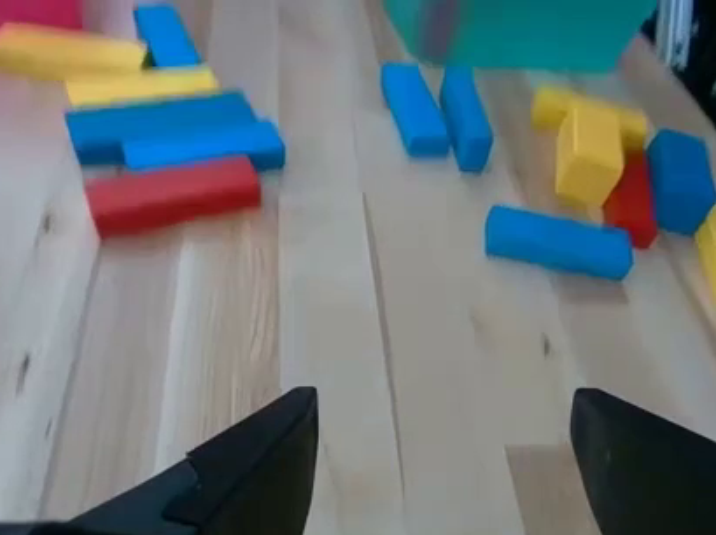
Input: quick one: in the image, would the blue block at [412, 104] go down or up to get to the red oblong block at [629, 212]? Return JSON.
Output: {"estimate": "down"}
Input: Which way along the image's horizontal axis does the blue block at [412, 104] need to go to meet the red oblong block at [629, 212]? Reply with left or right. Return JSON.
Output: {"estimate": "right"}
